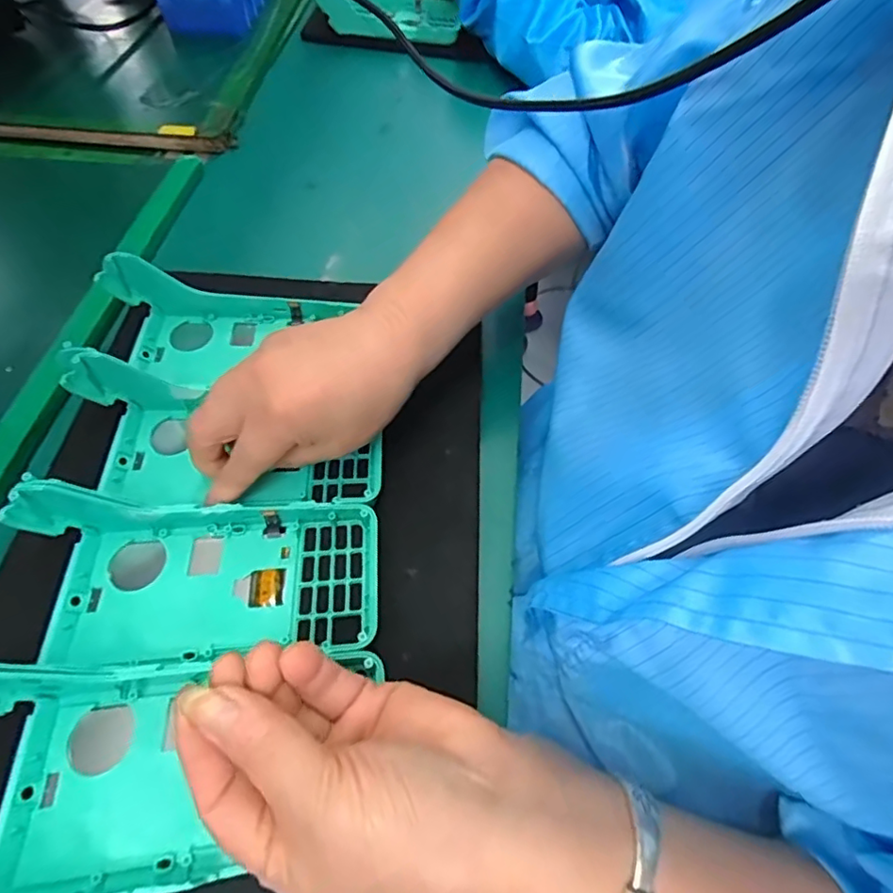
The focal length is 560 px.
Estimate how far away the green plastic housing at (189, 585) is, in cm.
27.2
